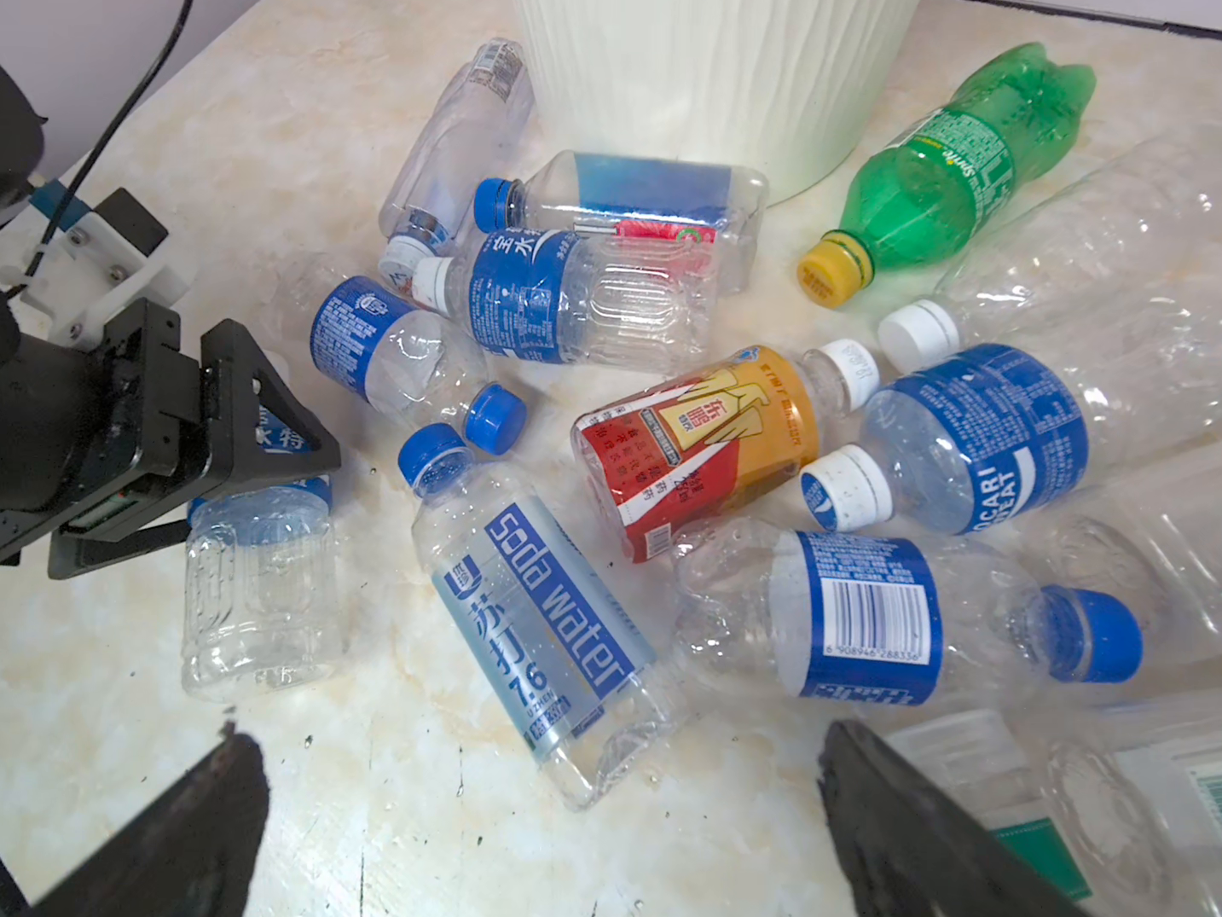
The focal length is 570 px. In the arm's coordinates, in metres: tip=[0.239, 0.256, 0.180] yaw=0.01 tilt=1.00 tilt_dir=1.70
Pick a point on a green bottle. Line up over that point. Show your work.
Green bottle: at (944, 175)
Spot straight below the gripper: (599, 770)
Offset right in the picture ≈ 0.177 m
Offset up in the picture ≈ 0.225 m
Picture right, in the arm's axes = (cos(yaw), sin(yaw)) = (cos(0.01), sin(0.01)) = (1.000, 0.010)
Picture up, in the arm's axes = (-sin(yaw), cos(yaw)) = (-0.010, 1.000)
Move = offset right · picture right + offset up · picture up = 0.177 · (1.000, 0.010) + 0.225 · (-0.010, 1.000) = (0.175, 0.227) m
Target = tip + move = (0.239, 0.256) + (0.175, 0.227) = (0.414, 0.483) m
Length of the move = √(0.175² + 0.227²) = 0.287 m
Lined up before moving (within 0.02 m)? 0.287 ≥ 0.02, so no
